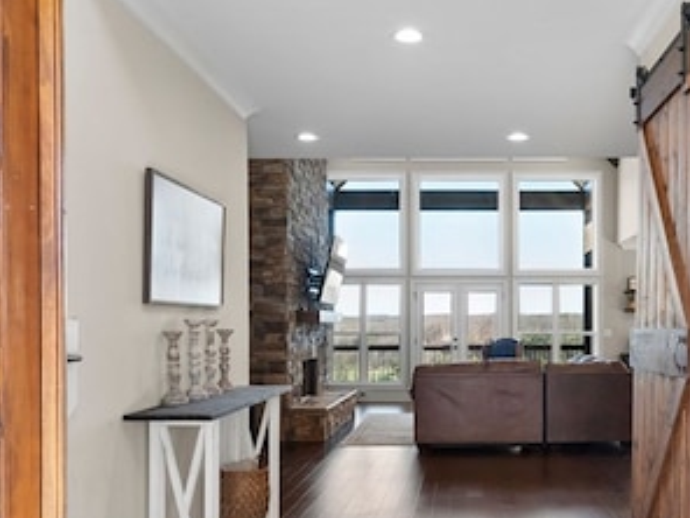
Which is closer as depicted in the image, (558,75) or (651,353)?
(651,353)

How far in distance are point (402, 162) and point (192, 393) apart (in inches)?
363

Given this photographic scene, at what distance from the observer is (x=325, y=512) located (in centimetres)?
636

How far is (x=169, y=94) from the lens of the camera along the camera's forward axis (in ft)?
15.7

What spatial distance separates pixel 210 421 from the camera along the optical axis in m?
4.26

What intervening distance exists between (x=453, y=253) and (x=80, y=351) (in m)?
10.4

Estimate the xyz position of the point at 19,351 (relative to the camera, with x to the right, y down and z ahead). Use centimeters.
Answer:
(-46, 13, 151)

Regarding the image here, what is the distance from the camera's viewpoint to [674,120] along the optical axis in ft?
12.0

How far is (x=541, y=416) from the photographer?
850 centimetres

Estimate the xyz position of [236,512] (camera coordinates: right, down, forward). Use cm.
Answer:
(-51, 123, 512)

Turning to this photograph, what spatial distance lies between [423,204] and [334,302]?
6.63ft

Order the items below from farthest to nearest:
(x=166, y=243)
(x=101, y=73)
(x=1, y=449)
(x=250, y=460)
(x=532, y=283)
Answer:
(x=532, y=283), (x=250, y=460), (x=166, y=243), (x=101, y=73), (x=1, y=449)

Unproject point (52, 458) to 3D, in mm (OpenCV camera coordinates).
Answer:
(-431, 295, 1594)

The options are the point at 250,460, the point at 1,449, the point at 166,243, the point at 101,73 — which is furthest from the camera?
the point at 250,460

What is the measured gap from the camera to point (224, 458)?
6.13 m

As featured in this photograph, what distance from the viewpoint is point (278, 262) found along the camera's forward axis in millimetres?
10422

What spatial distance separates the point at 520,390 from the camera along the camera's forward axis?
334 inches

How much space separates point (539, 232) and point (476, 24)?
9596 millimetres

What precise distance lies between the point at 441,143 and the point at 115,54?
12.2 feet

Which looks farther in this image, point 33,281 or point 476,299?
point 476,299

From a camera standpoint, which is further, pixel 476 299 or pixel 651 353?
pixel 476 299

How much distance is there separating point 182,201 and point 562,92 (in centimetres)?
228

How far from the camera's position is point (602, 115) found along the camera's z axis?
6322mm
